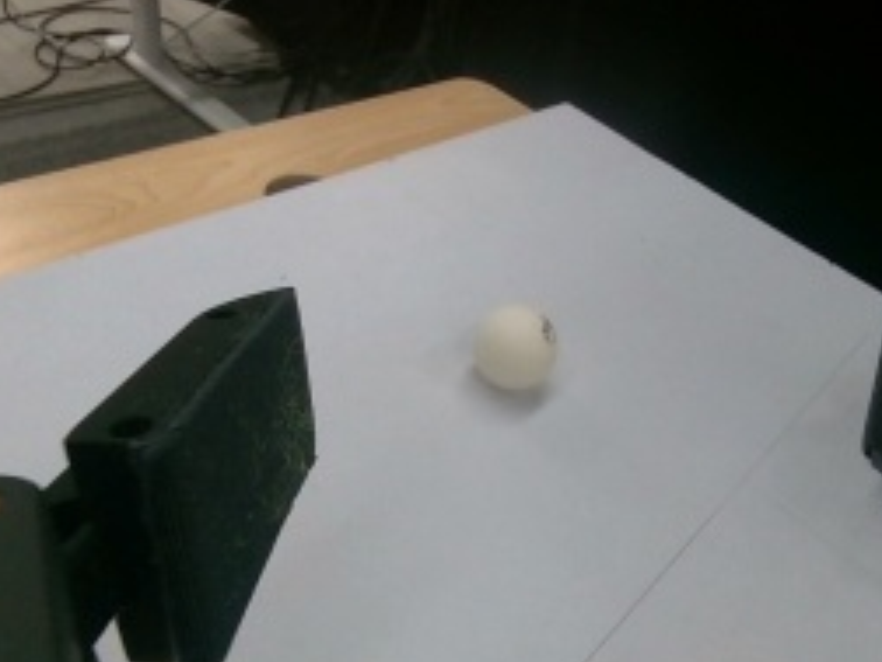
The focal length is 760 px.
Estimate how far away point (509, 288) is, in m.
0.43
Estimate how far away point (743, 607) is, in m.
0.31
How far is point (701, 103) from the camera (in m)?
1.23
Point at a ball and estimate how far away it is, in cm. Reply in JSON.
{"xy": [516, 348], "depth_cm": 34.3}
